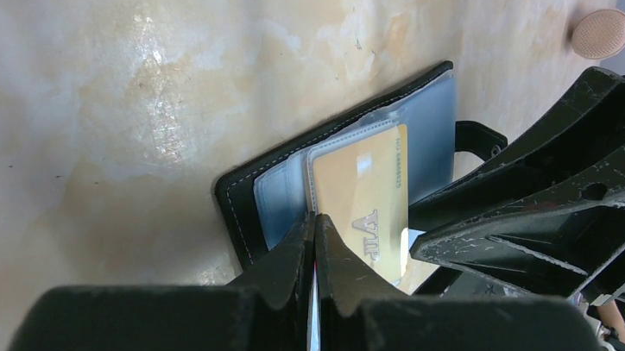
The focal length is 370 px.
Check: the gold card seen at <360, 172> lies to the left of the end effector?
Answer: no
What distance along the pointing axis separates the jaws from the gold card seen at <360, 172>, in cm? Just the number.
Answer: 2.2
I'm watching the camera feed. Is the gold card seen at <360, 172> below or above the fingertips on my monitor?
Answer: above
